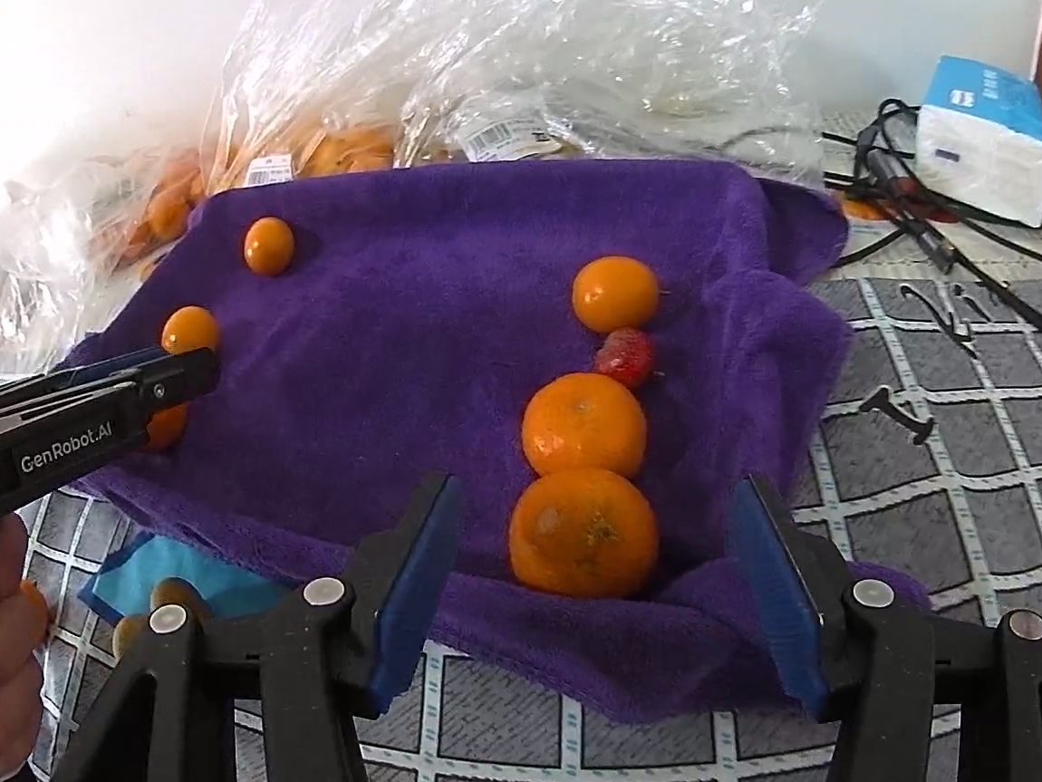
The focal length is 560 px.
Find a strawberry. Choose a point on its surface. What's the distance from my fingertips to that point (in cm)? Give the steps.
Where the fingertips would meet: pixel (602, 495), depth ~ 12.9 cm
Strawberry: pixel (624, 359), depth ~ 19.4 cm
Forward = object depth - fingertip depth = 19.4 - 12.9 = 6.5 cm
Right of the fingertips ~ 0.8 cm
Down from the fingertips ~ -3.0 cm
Total distance = sqrt(forward**2 + right**2 + down**2) = sqrt(6.5**2 + 0.8**2 + (-3.0)**2) = 7.2 cm
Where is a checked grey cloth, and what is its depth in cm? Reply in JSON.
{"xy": [950, 449], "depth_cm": 16.9}
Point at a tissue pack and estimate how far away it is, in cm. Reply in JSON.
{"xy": [987, 141], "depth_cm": 24.6}
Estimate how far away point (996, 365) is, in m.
0.196
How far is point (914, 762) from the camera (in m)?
0.041
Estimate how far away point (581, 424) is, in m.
0.165
